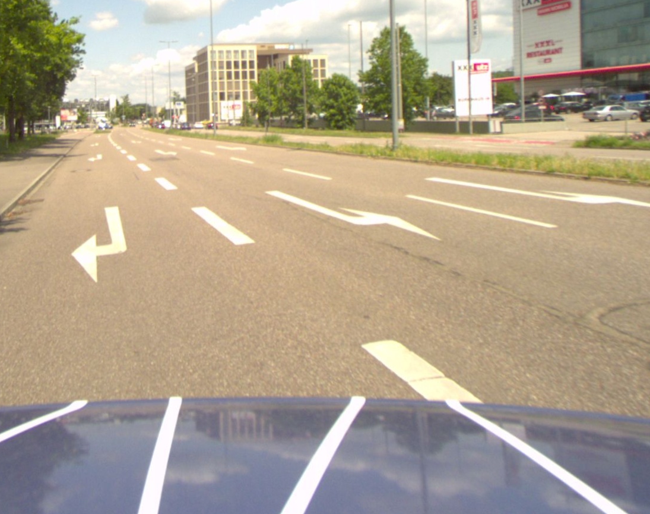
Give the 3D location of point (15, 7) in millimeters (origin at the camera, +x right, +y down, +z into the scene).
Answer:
(-14814, -11782, 21972)

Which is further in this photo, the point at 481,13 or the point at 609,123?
the point at 609,123

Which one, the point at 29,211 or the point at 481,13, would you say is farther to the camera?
the point at 481,13

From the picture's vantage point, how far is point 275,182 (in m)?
13.5

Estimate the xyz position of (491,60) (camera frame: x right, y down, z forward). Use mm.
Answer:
(12518, -15233, 44425)

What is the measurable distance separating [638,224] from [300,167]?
32.6 ft

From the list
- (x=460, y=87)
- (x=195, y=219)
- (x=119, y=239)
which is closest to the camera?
(x=119, y=239)

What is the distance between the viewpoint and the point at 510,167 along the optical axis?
44.6 feet

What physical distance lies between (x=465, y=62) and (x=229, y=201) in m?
37.8

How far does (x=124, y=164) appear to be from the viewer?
20618 millimetres

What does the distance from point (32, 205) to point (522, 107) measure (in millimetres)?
44444

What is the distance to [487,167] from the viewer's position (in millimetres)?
13835

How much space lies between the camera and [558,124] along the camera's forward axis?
144ft

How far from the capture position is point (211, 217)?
909 centimetres

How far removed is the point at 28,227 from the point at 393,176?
8.54 metres

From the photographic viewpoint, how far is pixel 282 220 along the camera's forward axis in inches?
349

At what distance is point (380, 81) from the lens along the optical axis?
53925mm

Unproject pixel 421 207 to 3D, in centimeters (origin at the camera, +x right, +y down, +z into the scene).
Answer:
(147, -85, 962)

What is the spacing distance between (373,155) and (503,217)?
10018mm

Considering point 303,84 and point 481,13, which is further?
point 303,84

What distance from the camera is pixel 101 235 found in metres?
7.86

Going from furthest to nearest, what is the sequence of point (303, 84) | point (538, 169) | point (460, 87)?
point (303, 84) → point (460, 87) → point (538, 169)

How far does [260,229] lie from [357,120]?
59341 millimetres
